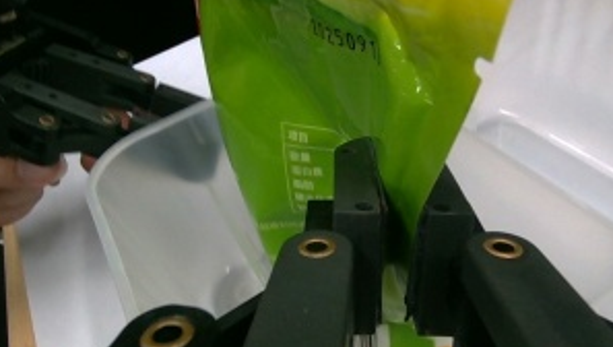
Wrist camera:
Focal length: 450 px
The container at 164,213 lies at roughly 8 inches from the camera.
Along the camera's viewing axis, the spot at pixel 50,327 is 9 inches out.
A string stretched from the spot at pixel 176,151 to the spot at pixel 574,50 would measure 8 inches.
